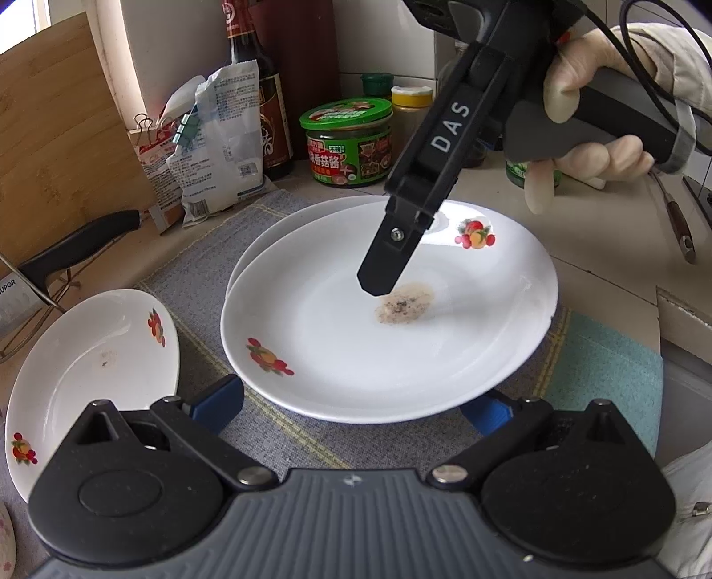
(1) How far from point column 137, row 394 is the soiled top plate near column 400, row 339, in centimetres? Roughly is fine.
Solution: 17 cm
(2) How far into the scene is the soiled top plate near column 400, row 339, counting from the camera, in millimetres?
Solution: 167 mm
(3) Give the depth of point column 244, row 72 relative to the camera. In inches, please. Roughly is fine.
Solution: 11 in
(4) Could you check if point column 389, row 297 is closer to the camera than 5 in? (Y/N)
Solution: N
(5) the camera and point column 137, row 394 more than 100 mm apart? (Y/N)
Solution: Y
